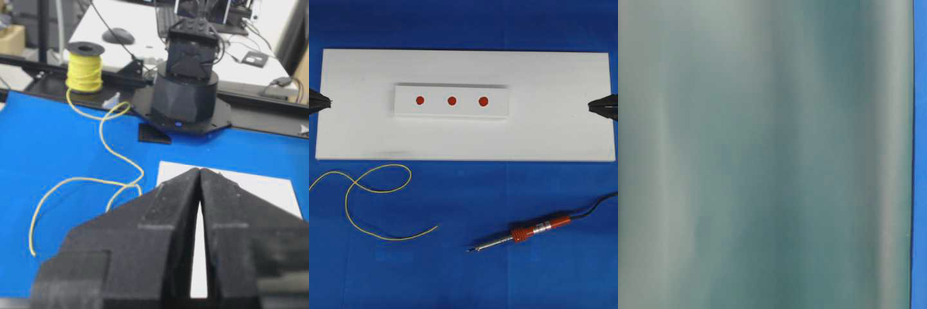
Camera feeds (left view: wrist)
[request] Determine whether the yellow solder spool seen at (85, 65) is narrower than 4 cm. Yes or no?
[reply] No.
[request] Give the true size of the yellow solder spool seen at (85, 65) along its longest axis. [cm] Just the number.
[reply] 10.0
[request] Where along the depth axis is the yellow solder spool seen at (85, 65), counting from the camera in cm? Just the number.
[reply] 77.6
